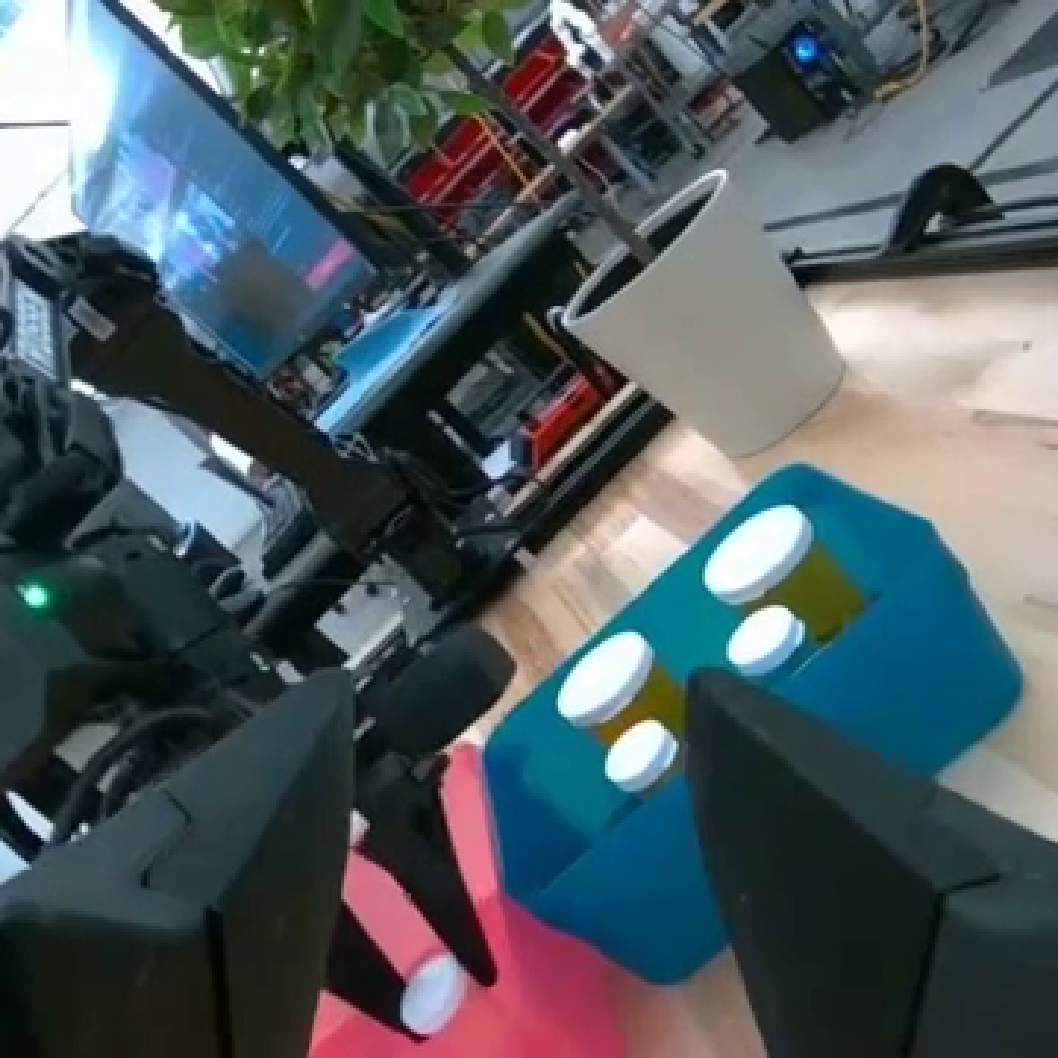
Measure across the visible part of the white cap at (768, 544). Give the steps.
Physical span ≈ 4.5 cm
Edges: (712, 593), (804, 515)
Span in the image = √((804 - 712)² + (593 - 515)²) = 121 px
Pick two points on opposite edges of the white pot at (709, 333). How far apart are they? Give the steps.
Physical span ≈ 10.7 cm
Edges: (650, 390), (784, 266)
Span in the image = √((784 - 650)² + (390 - 266)²) = 183 px
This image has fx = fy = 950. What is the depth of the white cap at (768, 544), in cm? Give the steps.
Distance from the camera = focal length × physical span / span in the image = 950 × 4.5 / 121 = 35.3 cm
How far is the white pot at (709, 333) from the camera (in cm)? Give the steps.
Distance from the camera = focal length × physical span / span in the image = 950 × 10.7 / 183 = 55.5 cm
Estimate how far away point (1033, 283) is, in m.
0.497
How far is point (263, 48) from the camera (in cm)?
55.7
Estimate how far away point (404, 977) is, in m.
0.353
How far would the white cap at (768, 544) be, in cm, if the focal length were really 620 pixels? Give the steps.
Distance from the camera = focal length × physical span / span in the image = 620 × 4.5 / 121 = 23.1 cm
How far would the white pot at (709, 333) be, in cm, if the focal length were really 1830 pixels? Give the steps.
Distance from the camera = focal length × physical span / span in the image = 1830 × 10.7 / 183 = 107.0 cm
